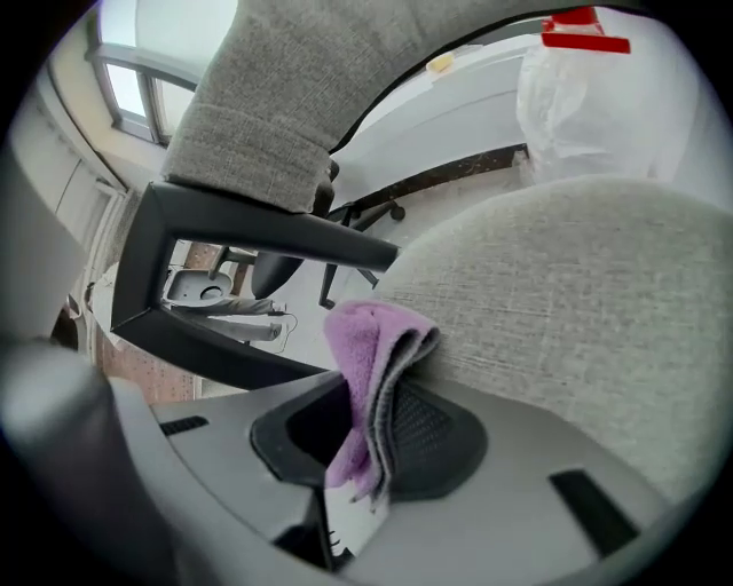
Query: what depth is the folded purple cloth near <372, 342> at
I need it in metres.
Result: 0.094 m
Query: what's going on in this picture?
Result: a gripper is up close to a grey fabric chair with a black armrest, with a purple cloth at the gripper, in a room with a window and other furniture behind.
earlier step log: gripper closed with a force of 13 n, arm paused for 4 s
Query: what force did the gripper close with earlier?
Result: it closed with a force of 13 n.
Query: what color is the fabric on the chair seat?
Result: light grey
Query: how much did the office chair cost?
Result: can't tell from the photo
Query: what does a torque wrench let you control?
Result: how tightly a bolt is turned
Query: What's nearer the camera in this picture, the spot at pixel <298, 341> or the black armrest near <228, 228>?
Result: the black armrest near <228, 228>
